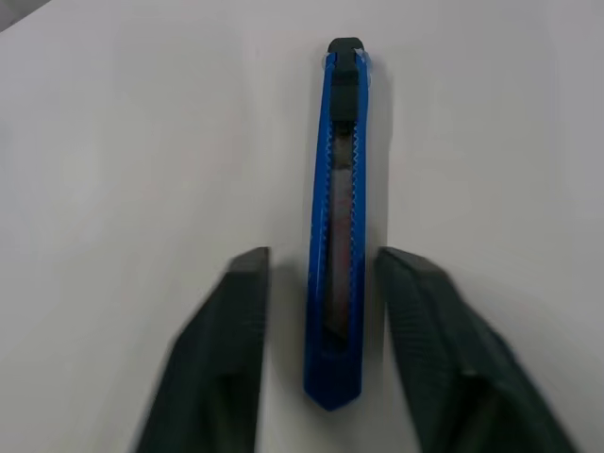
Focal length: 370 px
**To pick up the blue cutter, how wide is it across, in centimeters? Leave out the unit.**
1.5

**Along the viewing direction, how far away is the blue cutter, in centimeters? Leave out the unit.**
10.7

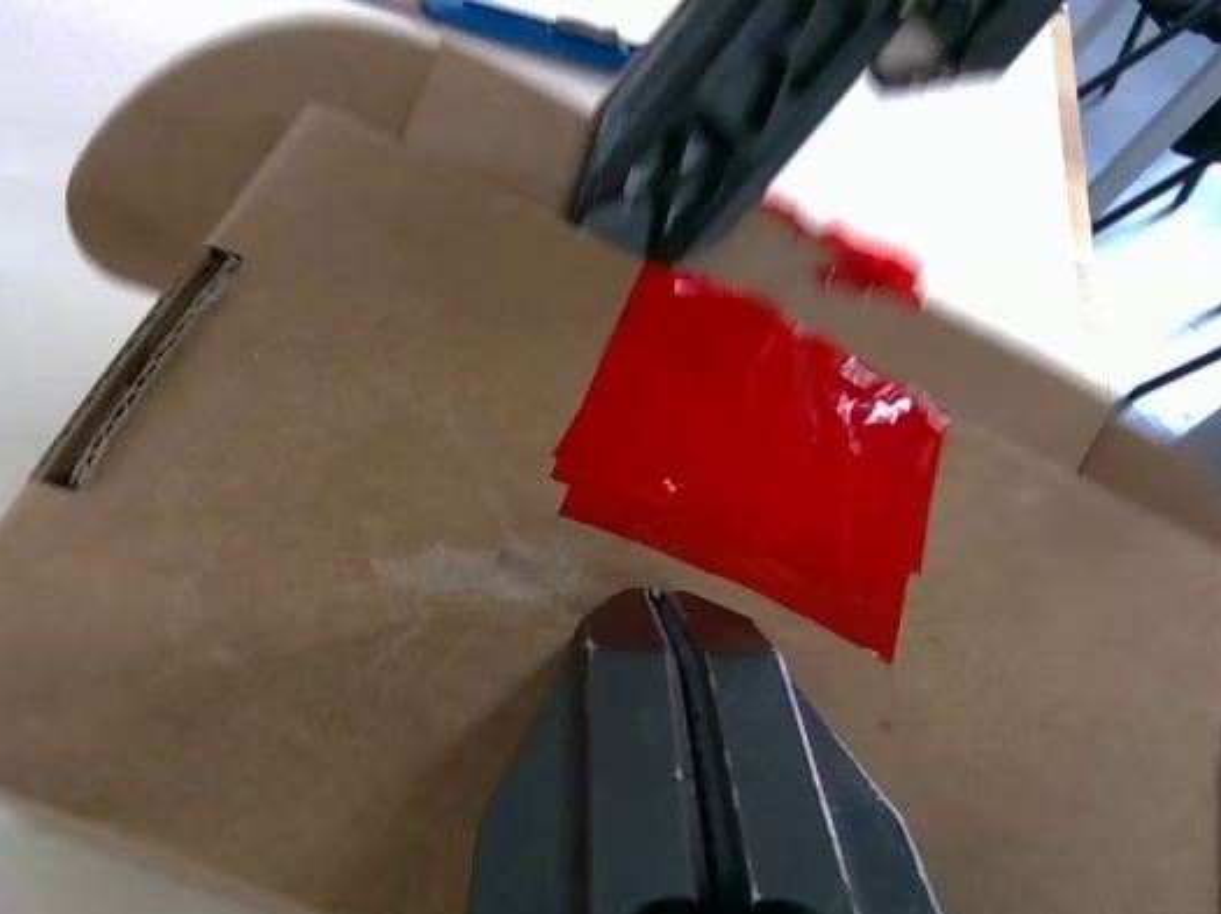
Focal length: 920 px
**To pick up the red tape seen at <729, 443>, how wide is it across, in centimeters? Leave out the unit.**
4.6

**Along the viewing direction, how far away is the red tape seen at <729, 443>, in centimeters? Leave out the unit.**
11.5

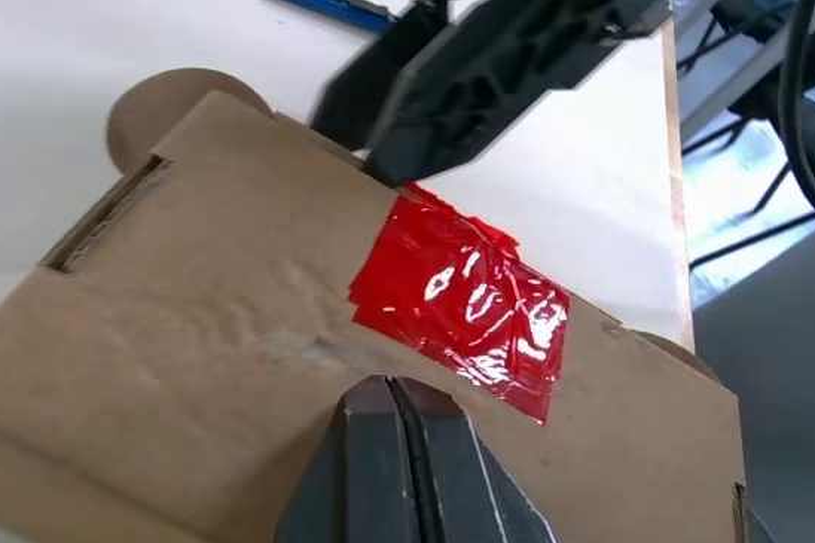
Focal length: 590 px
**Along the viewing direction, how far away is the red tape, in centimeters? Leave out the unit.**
12.5

